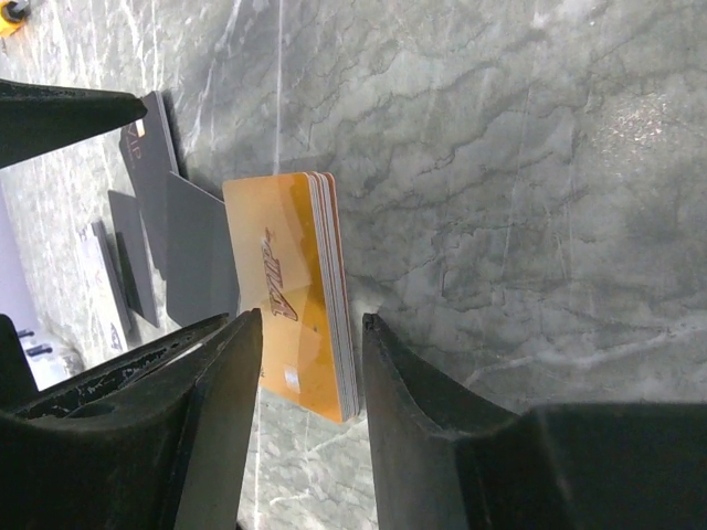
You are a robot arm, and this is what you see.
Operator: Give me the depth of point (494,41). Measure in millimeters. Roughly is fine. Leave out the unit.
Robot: 104
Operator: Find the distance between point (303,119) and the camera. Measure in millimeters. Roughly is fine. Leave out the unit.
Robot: 155
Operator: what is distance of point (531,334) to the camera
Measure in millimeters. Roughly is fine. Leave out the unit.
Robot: 114
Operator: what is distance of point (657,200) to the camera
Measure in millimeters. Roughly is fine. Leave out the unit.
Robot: 90
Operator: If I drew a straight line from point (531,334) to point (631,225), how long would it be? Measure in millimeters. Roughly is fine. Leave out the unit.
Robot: 33
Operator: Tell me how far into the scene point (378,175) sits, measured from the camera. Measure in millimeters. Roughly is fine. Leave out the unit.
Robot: 137
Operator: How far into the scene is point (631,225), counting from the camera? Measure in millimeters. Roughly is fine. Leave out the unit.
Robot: 94
